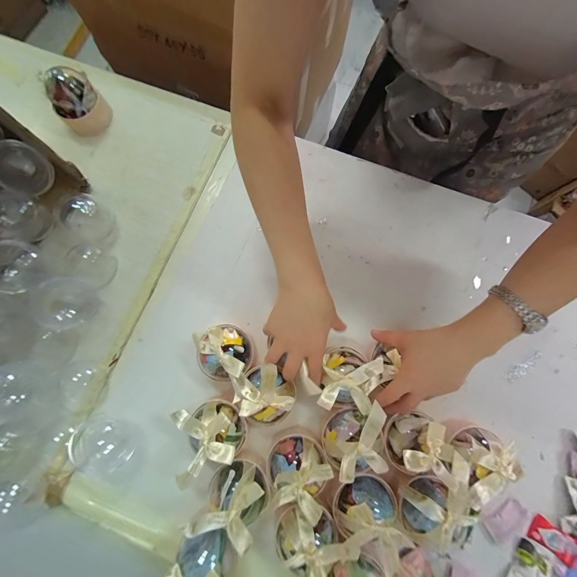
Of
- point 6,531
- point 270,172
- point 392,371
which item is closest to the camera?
point 270,172

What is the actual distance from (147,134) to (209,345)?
0.437 m

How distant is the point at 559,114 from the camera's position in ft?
1.313

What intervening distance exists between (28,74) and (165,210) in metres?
0.464

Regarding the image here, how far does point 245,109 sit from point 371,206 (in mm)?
288

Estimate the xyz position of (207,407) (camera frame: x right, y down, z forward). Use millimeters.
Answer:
(-112, 164, 394)

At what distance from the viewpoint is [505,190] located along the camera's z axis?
0.514m

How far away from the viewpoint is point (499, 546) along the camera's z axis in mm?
398

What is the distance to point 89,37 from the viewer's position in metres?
1.555

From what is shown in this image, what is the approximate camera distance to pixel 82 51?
4.955 feet

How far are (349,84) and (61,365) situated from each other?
1.030 meters

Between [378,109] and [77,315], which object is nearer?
[77,315]

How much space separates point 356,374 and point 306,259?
0.539 feet

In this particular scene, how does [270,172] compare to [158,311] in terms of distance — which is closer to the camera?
[270,172]

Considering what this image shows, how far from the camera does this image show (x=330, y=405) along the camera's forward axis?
362mm

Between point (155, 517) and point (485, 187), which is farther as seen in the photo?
point (485, 187)

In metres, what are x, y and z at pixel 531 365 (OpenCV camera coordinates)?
(0.384, 0.122, 0.451)

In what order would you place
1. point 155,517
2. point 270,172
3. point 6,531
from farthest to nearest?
point 6,531
point 155,517
point 270,172

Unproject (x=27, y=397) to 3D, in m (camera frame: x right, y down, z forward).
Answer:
(-0.385, 0.161, 0.421)

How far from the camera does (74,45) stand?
1.483 m

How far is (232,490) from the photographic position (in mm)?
364

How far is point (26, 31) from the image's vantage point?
152.8 cm

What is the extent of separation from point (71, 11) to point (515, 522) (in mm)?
2618
